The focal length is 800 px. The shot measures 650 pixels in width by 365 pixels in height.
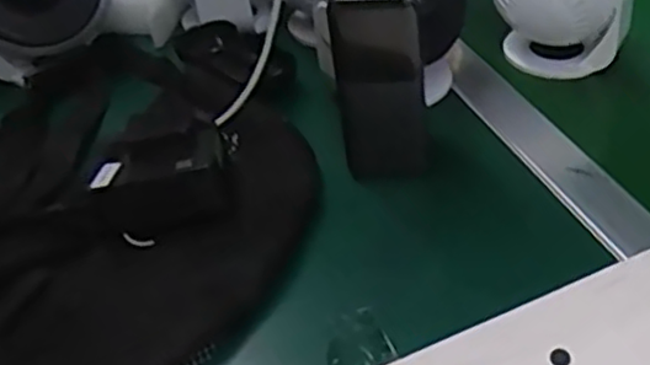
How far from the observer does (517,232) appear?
47.1 centimetres

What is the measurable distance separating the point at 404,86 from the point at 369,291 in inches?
4.95

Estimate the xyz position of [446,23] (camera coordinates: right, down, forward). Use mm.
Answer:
(87, -115, 566)

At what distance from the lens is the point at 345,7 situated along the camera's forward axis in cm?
46.1

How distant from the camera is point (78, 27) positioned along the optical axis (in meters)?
0.66

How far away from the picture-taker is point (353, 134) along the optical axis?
19.87 inches

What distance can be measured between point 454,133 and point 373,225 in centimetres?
11.6

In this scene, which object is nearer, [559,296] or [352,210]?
[559,296]

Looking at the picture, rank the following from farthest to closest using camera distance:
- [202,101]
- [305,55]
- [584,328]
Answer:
[305,55], [202,101], [584,328]

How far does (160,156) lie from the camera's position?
50.0cm

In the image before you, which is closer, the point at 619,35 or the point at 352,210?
the point at 352,210

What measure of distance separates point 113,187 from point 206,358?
0.408 feet

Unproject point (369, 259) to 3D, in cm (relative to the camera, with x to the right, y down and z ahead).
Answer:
(2.7, 4.5, 46.6)

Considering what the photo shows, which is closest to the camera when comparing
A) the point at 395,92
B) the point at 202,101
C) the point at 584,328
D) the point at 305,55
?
the point at 584,328

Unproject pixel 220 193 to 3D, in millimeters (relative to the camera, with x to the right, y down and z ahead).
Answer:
(-62, 7, 496)

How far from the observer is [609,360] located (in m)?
0.39

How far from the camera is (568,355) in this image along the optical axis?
1.298ft

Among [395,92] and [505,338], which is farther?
[395,92]

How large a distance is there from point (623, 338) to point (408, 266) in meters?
0.13

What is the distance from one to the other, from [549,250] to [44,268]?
0.29 metres

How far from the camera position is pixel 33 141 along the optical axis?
60.0 centimetres

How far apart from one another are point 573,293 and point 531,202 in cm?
8.3

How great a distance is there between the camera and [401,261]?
1.521 ft
